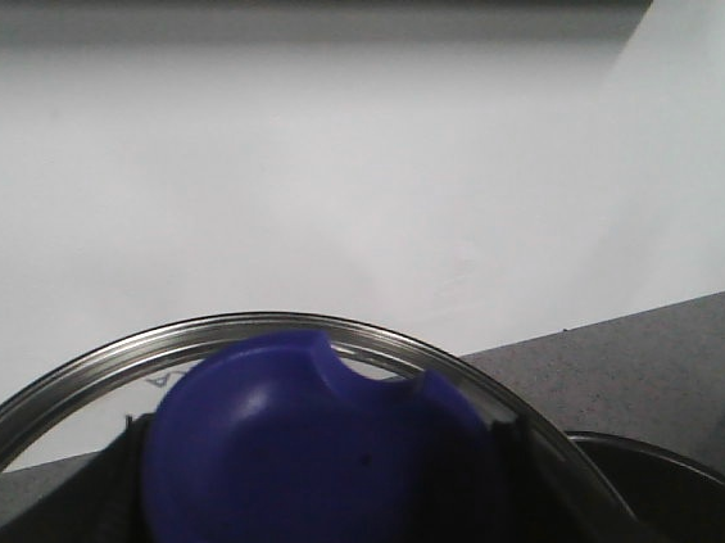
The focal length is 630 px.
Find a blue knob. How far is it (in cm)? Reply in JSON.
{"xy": [312, 487], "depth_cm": 9.9}
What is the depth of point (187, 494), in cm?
9.4
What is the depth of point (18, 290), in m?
0.329
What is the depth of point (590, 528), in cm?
7.6
